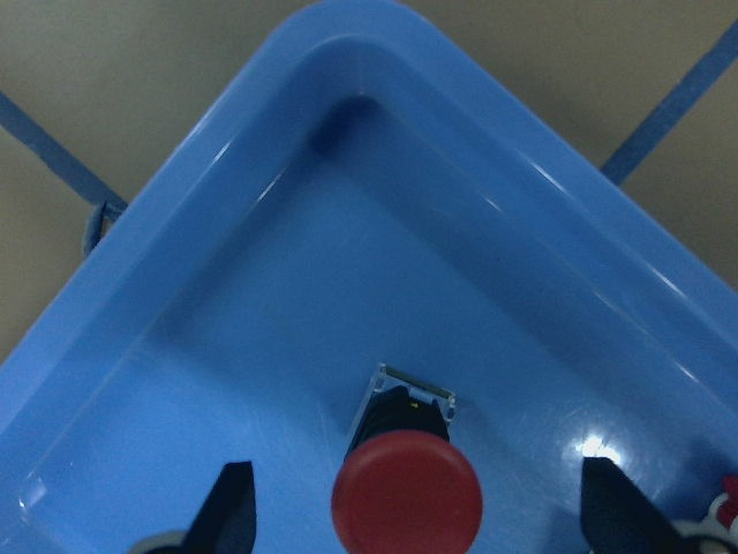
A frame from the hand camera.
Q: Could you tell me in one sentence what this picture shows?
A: A blue plastic tray is seen from above, with a round red-topped black object and a clear piece inside it and dark gripper fingers at the bottom edge.
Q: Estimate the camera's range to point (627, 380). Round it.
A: About 20 cm
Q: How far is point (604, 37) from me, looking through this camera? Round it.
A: About 20 cm
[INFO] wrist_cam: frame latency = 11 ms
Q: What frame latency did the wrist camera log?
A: The logged frame latency was 11 ms.
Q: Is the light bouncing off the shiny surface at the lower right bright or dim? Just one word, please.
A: Bright
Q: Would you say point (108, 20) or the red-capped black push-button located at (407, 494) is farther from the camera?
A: Point (108, 20)
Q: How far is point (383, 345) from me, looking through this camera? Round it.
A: About 20 cm
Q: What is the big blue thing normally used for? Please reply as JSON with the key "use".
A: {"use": "holding or carrying items"}
